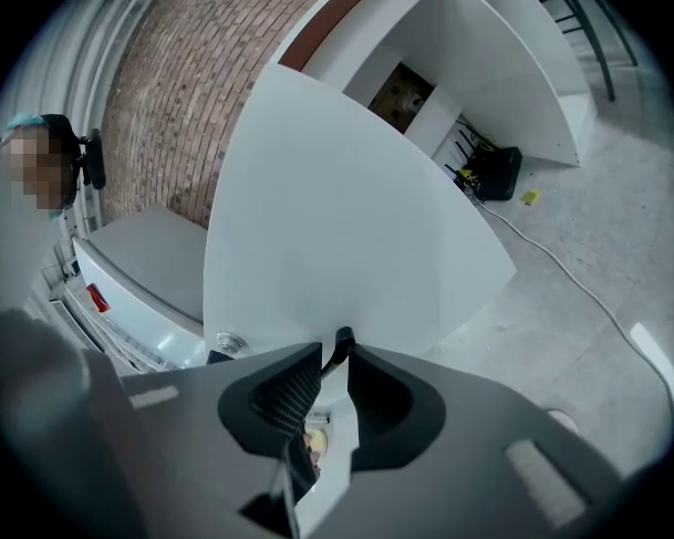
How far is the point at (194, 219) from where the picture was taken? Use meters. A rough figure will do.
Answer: The point at (194, 219) sits about 0.78 meters away.
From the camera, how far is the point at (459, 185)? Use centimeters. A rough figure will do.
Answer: Its depth is about 64 centimeters.
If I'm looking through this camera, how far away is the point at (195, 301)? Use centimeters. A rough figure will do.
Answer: 47 centimeters or so.
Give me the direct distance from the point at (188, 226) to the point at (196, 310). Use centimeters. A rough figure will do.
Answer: The distance is about 53 centimeters.
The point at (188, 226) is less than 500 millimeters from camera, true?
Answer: No
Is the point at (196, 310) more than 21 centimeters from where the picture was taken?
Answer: Yes
